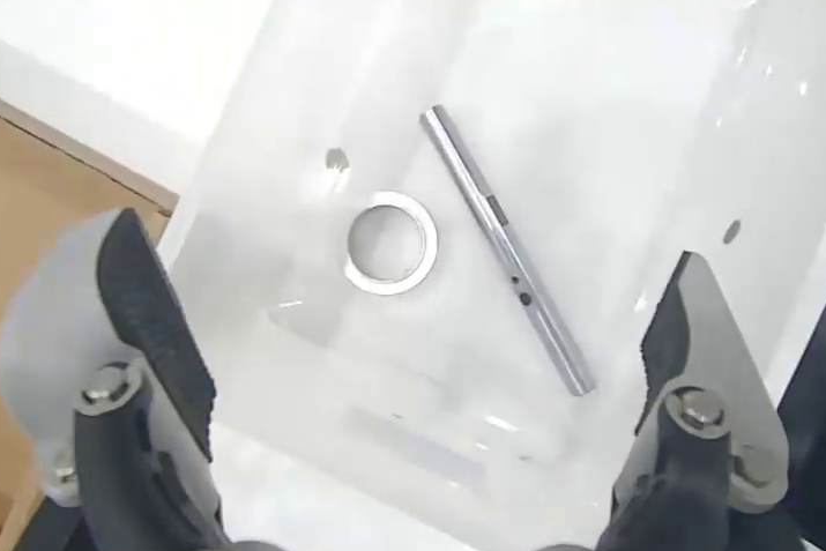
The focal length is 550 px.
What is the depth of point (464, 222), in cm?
27.2
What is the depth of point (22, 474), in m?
0.286
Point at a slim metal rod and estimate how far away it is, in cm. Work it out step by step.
Position in the image: (508, 266)
Edge pixels: (430, 108), (587, 394)
Apparent size = sqrt((587 - 430)^2 + (394 - 108)^2) = 326 px
Real size ≈ 15.6 cm
Distance = focal length * real size / apparent size = 550 * 15.6 / 326 = 26.3 cm
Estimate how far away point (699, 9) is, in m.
0.266
